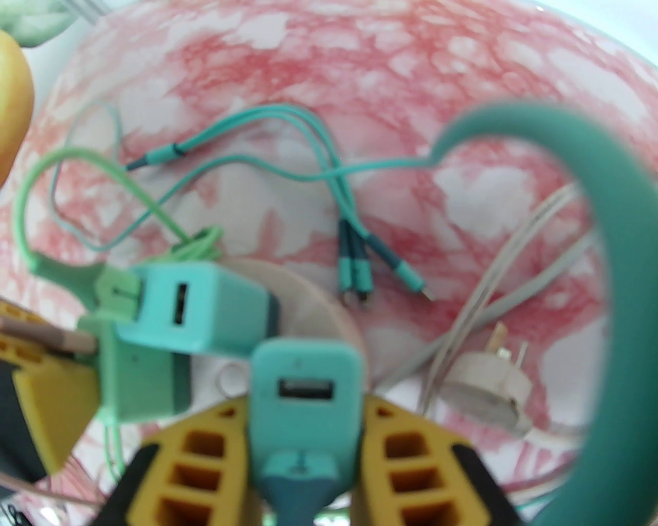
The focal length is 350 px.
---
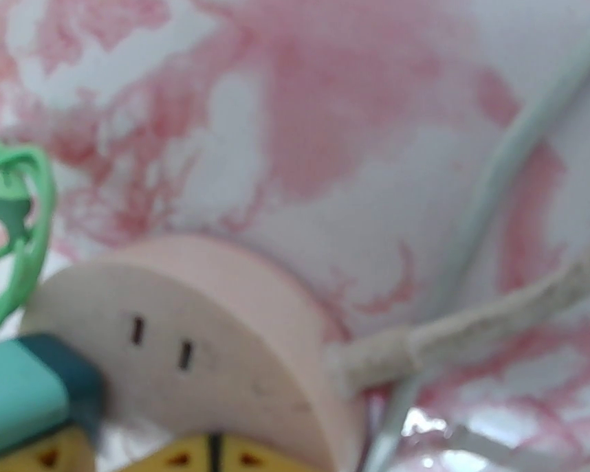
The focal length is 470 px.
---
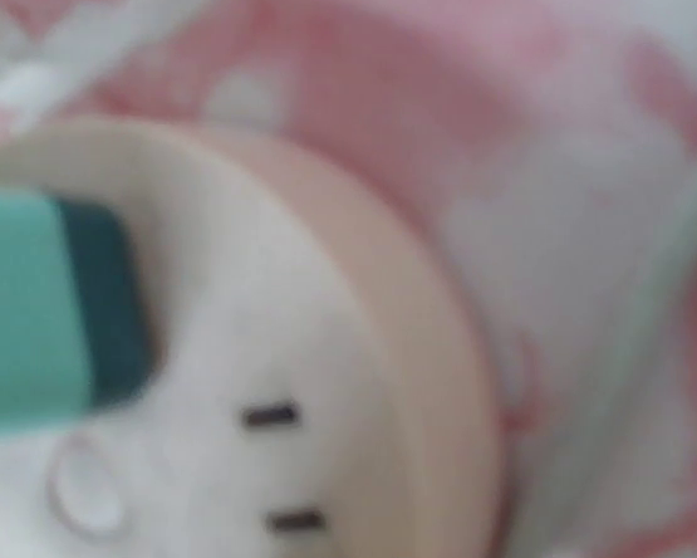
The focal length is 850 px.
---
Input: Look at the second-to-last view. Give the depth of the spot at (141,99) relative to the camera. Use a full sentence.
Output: The range from the camera to the spot at (141,99) is 12.0 centimeters.
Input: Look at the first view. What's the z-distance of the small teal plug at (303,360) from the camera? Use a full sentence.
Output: The distance between the lens and the small teal plug at (303,360) is 7.2 centimeters.
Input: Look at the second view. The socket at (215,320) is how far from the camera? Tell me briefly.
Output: The depth of the socket at (215,320) is 8.9 centimeters.
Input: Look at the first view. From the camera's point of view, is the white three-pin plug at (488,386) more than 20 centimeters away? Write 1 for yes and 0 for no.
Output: 0
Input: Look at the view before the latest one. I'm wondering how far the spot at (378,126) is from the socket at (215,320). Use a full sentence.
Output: A straight line from the socket at (215,320) to the spot at (378,126) would be 5.2 centimeters long.
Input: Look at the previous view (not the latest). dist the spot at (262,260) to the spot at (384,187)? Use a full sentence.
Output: The real-world distance between the spot at (262,260) and the spot at (384,187) is approximately 3.5 centimeters.
